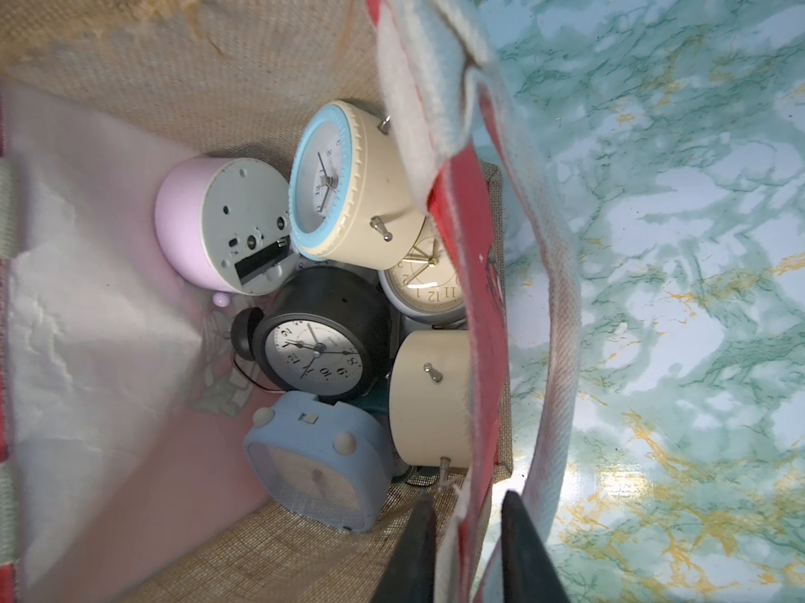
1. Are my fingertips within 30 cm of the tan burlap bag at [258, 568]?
yes
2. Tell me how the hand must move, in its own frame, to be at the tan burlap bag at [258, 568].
left: 11.6 cm, down: 13.4 cm, forward: 6.3 cm
